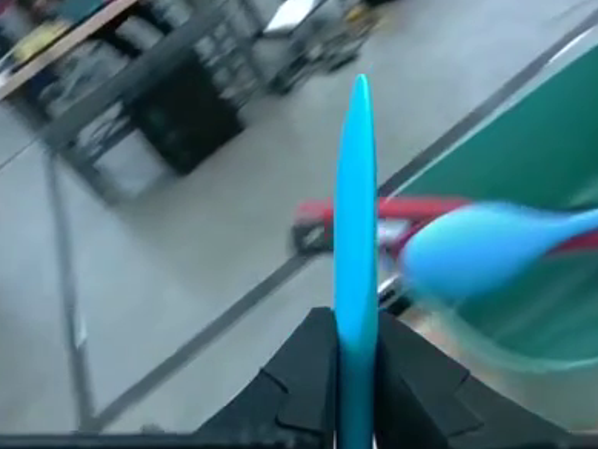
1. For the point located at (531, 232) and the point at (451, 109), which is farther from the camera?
point at (451, 109)
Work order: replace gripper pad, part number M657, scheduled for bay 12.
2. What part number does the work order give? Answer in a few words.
Part number M657
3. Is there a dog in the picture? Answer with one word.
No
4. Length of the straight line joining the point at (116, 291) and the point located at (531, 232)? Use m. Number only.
2.13
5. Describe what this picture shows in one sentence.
A dark gripper holds an upright, bright blue utensil-like object above a pale floor with dark lines, with a green container holding a blue rounded object and something red at the right.
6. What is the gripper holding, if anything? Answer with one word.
Utensil
